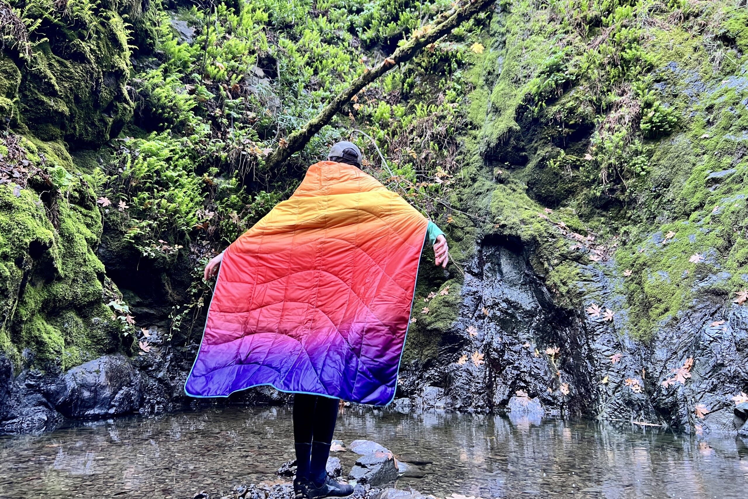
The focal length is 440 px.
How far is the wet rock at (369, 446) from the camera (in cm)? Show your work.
Edge pixels: (350, 449), (390, 451)
Actual span ≈ 33.4 cm
Span in the image = sqrt((390 - 350)^2 + (451 - 449)^2) = 40 px
Distance from the camera = focal length * actual span / span in the image = 440 * 33.4 / 40 = 367.4 cm
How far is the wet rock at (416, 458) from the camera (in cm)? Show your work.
Edge pixels: (396, 455), (431, 463)
Actual span ≈ 30.6 cm
Span in the image = sqrt((431 - 396)^2 + (463 - 455)^2) = 36 px
Distance from the camera = focal length * actual span / span in the image = 440 * 30.6 / 36 = 374.0 cm
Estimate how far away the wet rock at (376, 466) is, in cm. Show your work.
Edge pixels: (349, 473), (397, 473)
Actual span ≈ 35.4 cm
Span in the image = 397 - 349 = 48 px
Distance from the camera = focal length * actual span / span in the image = 440 * 35.4 / 48 = 324.5 cm
